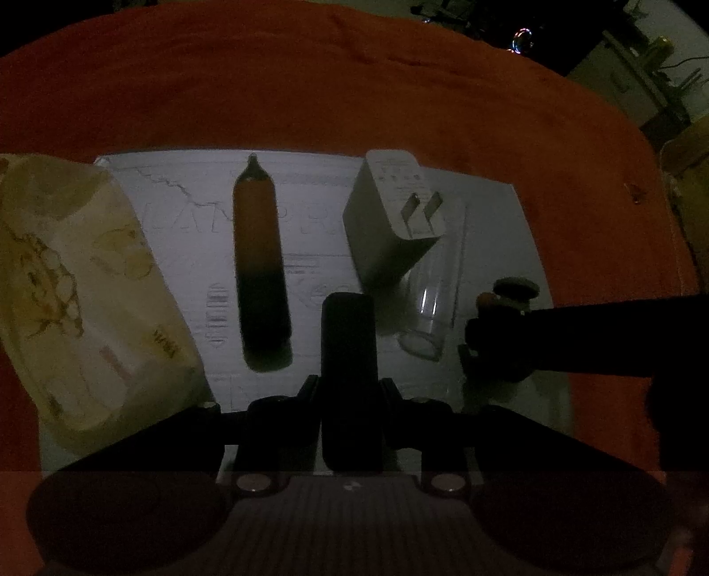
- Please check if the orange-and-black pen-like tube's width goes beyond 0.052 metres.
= No
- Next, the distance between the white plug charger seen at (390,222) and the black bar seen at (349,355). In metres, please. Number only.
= 0.063
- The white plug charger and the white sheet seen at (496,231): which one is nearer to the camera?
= white plug charger
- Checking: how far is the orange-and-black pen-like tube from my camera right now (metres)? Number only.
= 0.162
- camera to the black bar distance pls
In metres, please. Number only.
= 0.150
